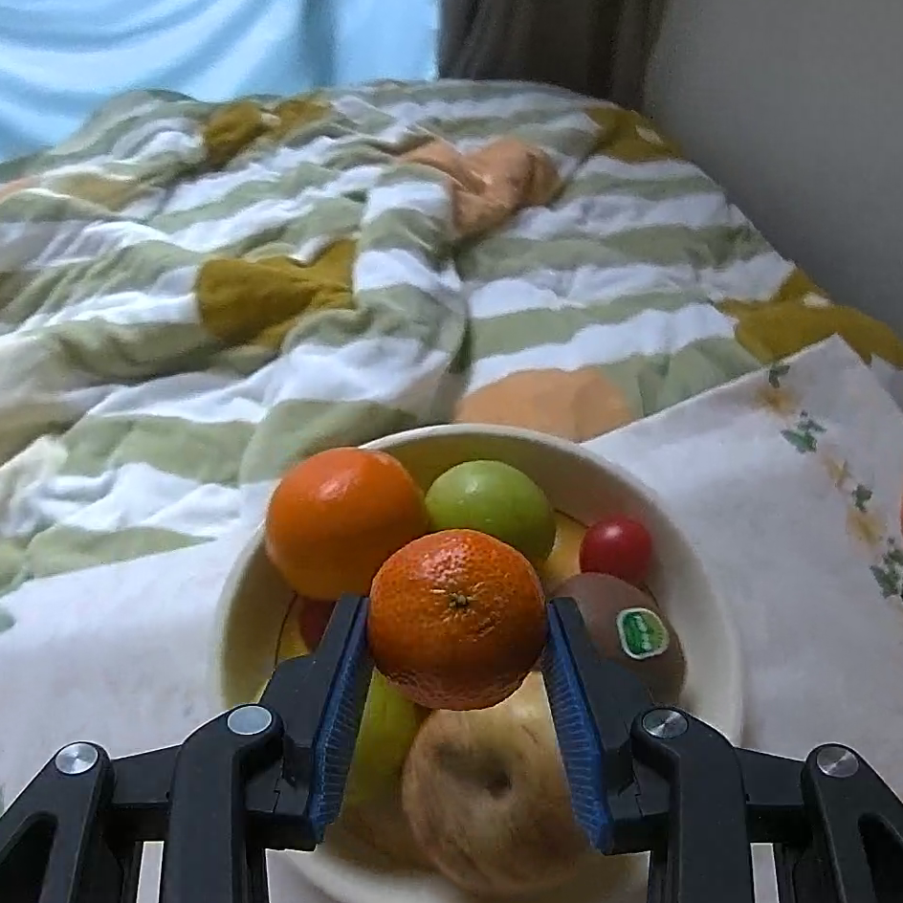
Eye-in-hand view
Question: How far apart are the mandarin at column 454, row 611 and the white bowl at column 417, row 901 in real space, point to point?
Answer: Approx. 12.7 cm.

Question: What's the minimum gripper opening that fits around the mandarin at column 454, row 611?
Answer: Approx. 3.3 cm.

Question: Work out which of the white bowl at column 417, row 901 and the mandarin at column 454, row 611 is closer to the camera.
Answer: The mandarin.

